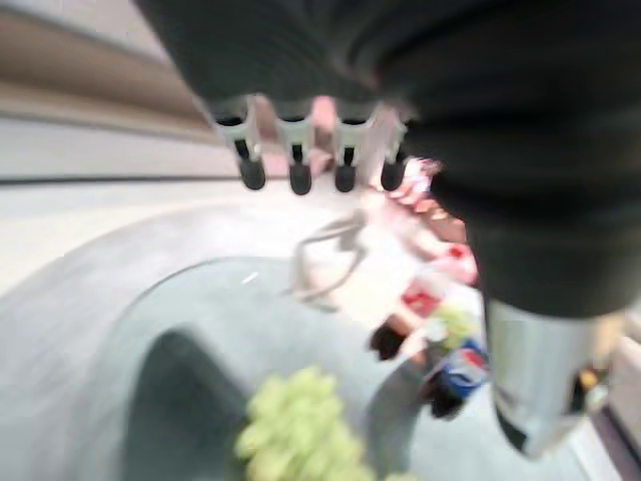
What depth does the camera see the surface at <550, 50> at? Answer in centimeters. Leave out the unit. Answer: 3.6
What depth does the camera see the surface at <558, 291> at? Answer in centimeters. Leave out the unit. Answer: 9.0
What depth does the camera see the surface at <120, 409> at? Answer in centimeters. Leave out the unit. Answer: 30.2
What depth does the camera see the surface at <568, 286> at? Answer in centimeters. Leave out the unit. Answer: 8.7
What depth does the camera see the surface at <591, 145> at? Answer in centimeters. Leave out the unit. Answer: 5.5
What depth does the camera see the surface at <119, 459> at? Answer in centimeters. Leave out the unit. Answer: 26.6
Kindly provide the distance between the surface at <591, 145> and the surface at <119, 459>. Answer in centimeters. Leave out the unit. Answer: 36.1
